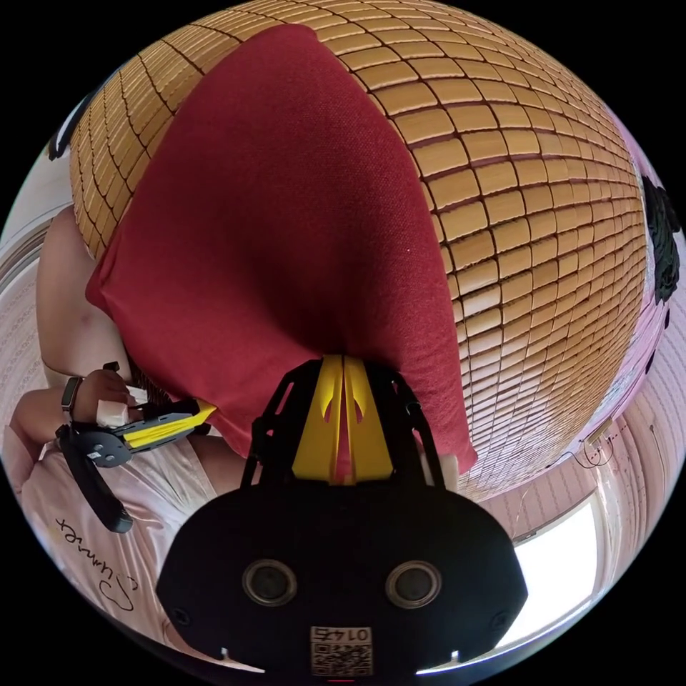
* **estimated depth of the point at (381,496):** 4.6 cm
